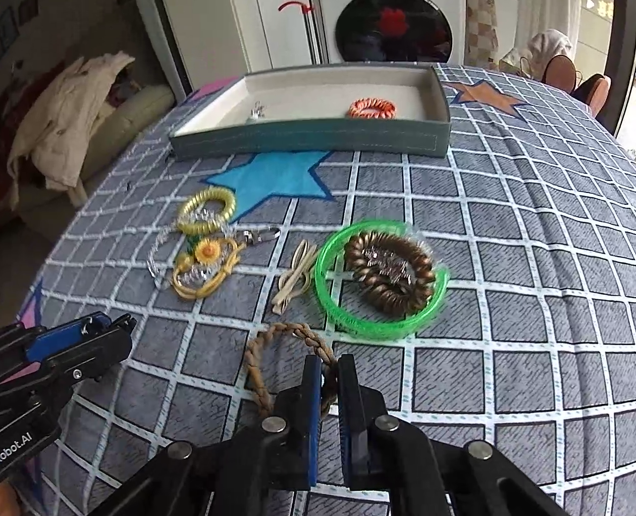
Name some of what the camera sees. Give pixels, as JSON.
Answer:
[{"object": "green bangle", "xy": [335, 272]}, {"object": "braided brown bracelet", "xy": [285, 342]}]

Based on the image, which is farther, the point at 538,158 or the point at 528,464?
the point at 538,158

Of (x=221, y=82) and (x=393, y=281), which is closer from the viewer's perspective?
(x=393, y=281)

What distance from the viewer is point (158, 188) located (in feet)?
0.958

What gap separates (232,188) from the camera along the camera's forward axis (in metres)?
0.261

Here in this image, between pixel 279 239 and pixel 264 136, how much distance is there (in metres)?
0.126

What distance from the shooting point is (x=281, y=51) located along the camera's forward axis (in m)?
1.162

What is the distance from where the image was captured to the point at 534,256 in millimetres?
169

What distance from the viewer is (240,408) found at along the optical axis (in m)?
0.138

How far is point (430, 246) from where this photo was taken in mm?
188

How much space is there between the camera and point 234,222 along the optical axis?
230 millimetres

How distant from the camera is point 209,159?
1.009ft

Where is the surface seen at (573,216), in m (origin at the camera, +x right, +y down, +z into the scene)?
(0.212, -0.041, 0.188)

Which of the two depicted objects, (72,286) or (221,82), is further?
(221,82)

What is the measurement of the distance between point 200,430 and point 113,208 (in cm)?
28.5

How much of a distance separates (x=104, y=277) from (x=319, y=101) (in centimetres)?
31.9

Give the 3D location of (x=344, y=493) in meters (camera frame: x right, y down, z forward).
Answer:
(0.011, 0.104, 0.105)

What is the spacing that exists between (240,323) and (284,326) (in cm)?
2.8
